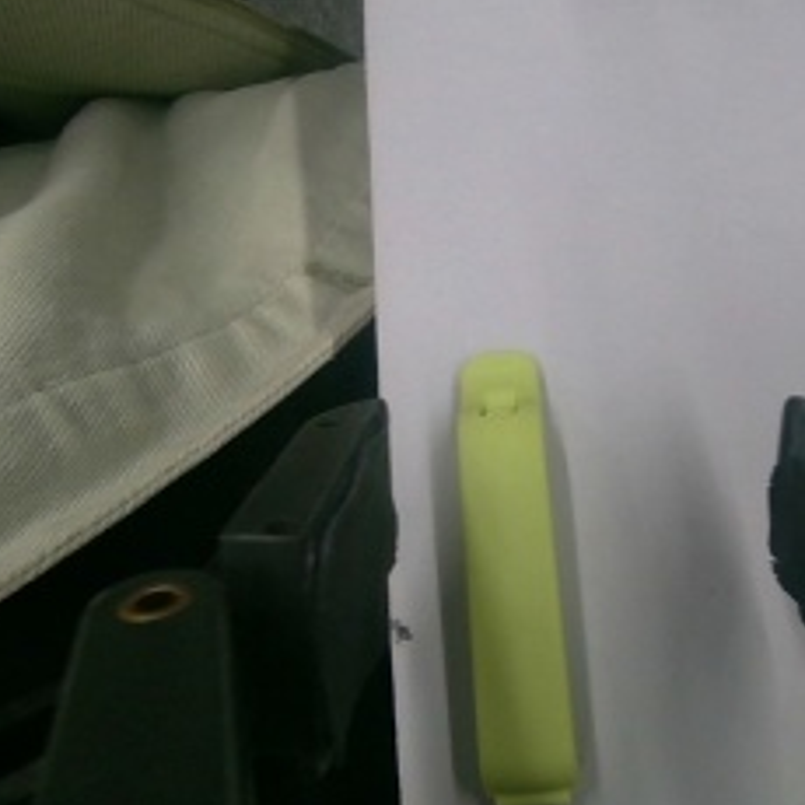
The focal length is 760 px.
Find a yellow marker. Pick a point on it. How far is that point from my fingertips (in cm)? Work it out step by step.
Where the fingertips would meet: at (577, 450), depth ≈ 11.2 cm
Yellow marker: at (526, 715), depth ≈ 10.6 cm
Forward = object depth − fingertip depth = 10.6 − 11.2 = -0.6 cm
Right of the fingertips ≈ -0.7 cm
Down from the fingertips ≈ 3.7 cm
Straight-line distance = √(forward² + right² + down²) = √((-0.6)² + (-0.7)² + 3.7²) = 3.8 cm
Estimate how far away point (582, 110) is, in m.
0.145
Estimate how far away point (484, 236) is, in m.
0.138
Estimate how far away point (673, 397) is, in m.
0.125
